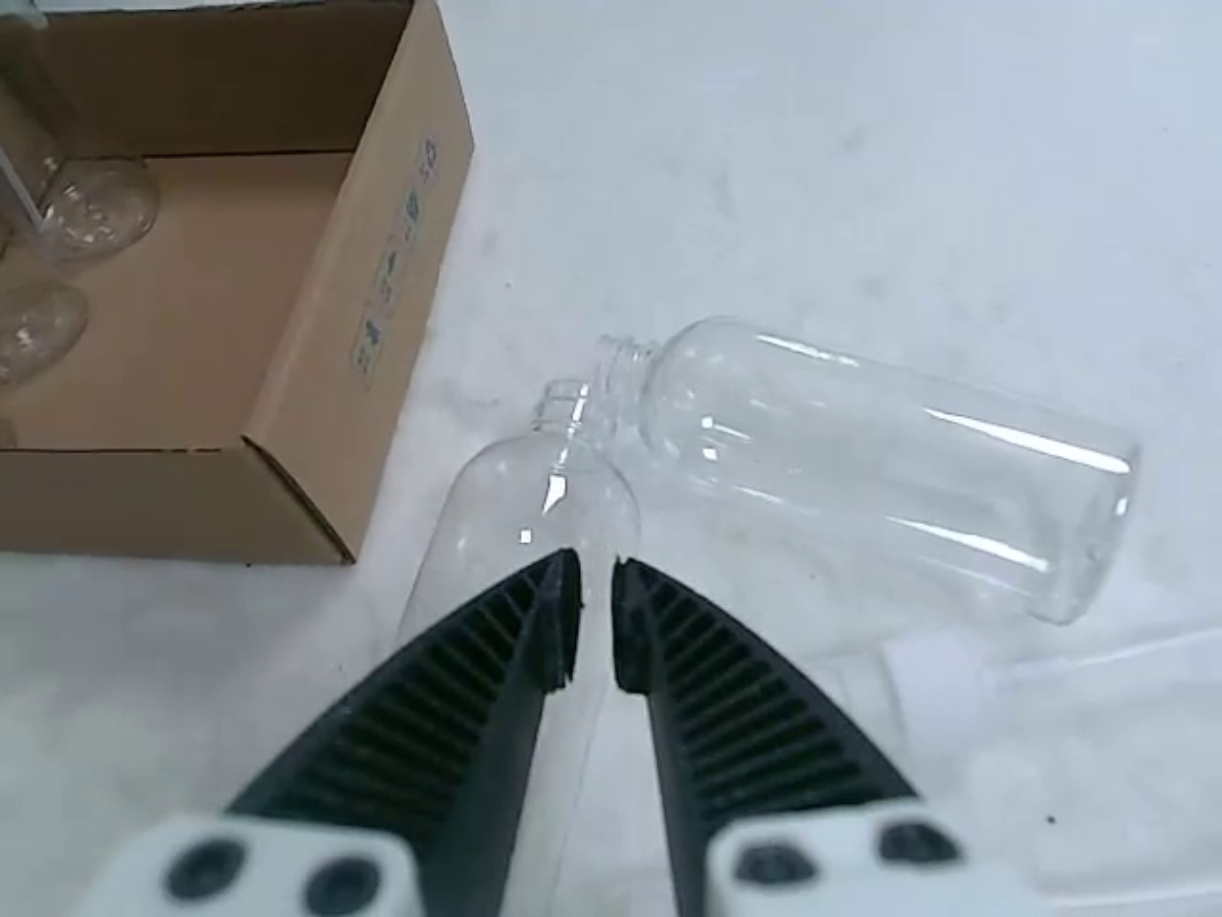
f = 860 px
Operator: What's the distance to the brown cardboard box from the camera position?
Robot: 23.8 centimetres
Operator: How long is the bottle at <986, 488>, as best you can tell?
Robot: 13.9 centimetres
